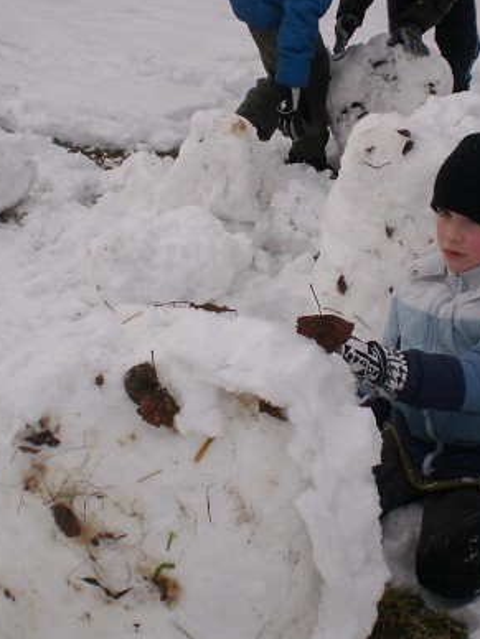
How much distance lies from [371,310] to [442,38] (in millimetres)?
2554

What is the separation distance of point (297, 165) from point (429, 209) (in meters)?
1.48

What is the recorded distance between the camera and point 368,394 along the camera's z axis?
218 cm

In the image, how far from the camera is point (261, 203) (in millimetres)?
3149

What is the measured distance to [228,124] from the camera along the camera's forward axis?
2988mm

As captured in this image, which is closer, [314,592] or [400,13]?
[314,592]

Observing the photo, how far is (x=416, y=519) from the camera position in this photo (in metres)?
2.15

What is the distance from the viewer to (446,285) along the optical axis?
2.11 meters

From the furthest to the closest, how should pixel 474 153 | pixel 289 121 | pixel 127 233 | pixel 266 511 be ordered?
1. pixel 289 121
2. pixel 127 233
3. pixel 474 153
4. pixel 266 511

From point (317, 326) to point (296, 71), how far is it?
223cm

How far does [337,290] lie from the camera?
2591 mm

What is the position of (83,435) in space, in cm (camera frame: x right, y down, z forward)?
(-29, 21, 144)

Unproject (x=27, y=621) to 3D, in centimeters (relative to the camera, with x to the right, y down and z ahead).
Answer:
(-42, 59, 158)

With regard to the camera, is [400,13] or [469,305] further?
[400,13]

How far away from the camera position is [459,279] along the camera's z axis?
2.07 meters

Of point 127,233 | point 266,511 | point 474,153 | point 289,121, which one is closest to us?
point 266,511

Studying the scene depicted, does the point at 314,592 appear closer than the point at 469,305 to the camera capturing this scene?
Yes

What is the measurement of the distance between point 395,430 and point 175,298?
0.94 meters

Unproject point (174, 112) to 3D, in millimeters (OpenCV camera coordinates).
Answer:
(-380, -1194, 4178)

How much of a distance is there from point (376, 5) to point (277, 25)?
10.9ft

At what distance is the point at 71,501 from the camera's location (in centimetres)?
147

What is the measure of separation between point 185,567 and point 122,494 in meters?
0.18

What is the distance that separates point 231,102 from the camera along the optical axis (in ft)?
14.4
